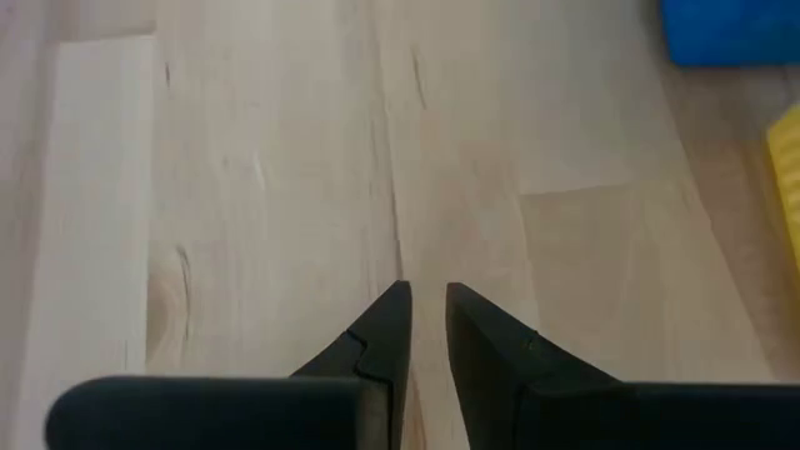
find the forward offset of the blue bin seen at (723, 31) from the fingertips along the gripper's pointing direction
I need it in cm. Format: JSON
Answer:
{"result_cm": 6}
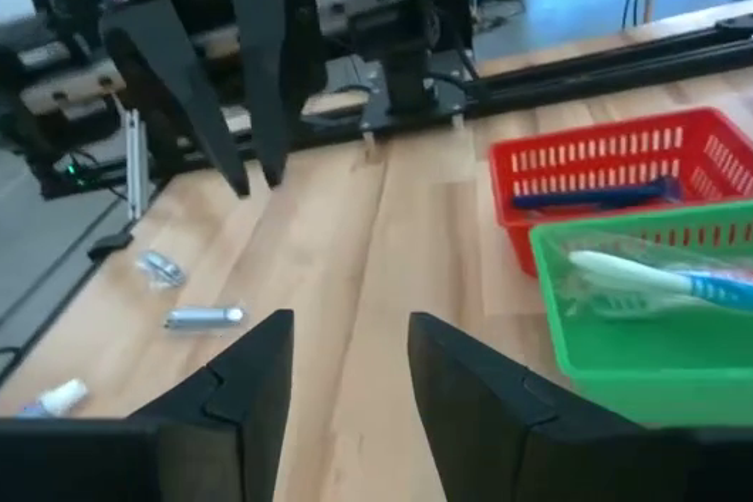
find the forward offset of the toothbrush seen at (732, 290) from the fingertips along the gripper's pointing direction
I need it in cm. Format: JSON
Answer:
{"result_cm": 9}
